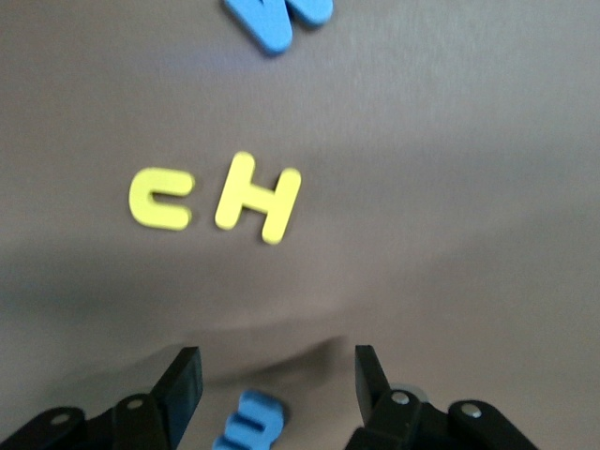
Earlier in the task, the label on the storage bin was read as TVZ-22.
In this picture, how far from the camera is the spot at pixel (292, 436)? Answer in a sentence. It's 7.1 inches away.
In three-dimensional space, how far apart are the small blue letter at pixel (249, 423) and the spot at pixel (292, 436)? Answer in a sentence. I get 0.9 inches.
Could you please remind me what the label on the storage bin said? TVZ-22
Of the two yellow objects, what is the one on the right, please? It is a yellow letter H.
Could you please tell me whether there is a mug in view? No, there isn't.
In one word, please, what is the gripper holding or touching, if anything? Nothing
